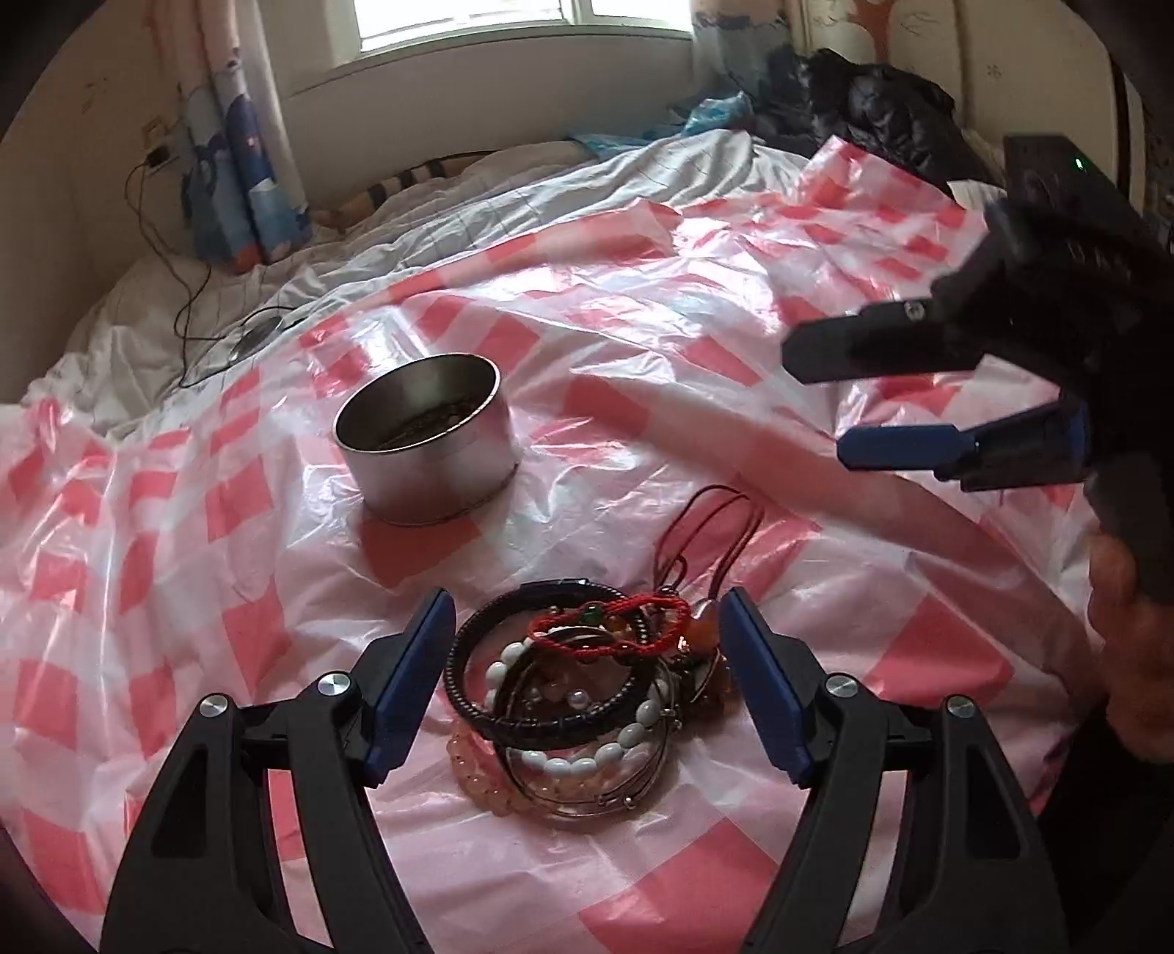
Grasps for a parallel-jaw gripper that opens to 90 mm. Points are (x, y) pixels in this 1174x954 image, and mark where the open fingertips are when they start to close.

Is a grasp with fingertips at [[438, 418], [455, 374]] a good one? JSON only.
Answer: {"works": true}

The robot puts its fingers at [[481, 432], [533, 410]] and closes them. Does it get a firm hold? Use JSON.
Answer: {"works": true}

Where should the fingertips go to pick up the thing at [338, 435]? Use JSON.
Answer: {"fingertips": [[322, 473], [412, 438]]}

